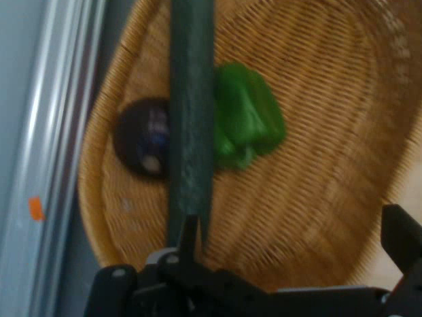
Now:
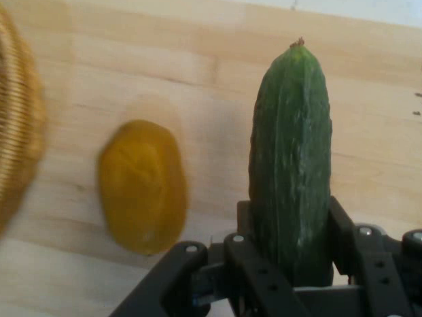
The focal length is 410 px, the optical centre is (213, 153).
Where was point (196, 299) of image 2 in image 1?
moved
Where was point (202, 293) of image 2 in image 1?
moved
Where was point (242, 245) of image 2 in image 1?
on the gripper
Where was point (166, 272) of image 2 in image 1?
on the gripper
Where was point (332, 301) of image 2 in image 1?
on the gripper
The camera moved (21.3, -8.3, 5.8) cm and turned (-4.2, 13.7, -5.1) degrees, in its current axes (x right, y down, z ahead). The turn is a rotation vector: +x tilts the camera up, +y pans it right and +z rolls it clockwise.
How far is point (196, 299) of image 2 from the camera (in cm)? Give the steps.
Match in image 1: it moved, so can't triangulate
Depth by eye ≈ 13.0 cm
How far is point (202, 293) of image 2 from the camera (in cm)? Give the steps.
Match in image 1: it moved, so can't triangulate
Depth by eye ≈ 13.1 cm
